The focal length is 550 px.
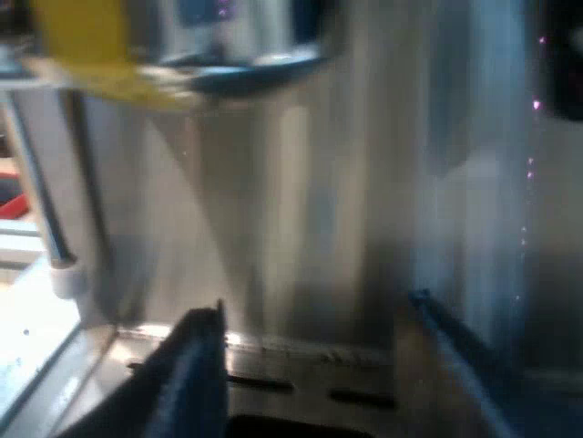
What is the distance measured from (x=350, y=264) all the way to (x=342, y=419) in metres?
0.052

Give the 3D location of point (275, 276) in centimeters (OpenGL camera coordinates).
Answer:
(-0.9, -1.8, -20.4)

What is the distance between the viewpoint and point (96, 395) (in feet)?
0.674

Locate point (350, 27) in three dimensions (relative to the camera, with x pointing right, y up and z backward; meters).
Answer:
(0.014, 0.056, -0.157)

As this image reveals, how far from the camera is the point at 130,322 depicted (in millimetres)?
233

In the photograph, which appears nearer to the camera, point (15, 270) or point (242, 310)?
point (242, 310)

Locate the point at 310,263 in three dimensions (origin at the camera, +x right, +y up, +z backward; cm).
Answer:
(0.4, -1.2, -19.8)

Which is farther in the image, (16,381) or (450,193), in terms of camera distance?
(16,381)

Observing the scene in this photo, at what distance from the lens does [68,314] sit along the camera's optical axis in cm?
25.5

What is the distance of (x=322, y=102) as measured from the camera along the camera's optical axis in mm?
168

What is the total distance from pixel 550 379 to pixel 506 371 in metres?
0.123

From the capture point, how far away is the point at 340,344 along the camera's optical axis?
0.694 ft

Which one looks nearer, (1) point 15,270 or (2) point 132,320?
(2) point 132,320

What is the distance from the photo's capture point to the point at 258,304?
0.213 m

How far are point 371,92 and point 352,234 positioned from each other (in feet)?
0.158

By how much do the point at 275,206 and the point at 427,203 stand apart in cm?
5.0

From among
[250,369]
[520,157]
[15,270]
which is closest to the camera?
[520,157]

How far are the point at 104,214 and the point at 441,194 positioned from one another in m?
0.121

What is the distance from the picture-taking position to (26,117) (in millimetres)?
185

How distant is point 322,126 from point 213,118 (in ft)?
0.114

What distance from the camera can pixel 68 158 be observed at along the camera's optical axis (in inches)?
7.64

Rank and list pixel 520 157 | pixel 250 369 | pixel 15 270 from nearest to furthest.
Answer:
pixel 520 157 < pixel 250 369 < pixel 15 270

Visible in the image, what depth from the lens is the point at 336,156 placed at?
6.88 inches
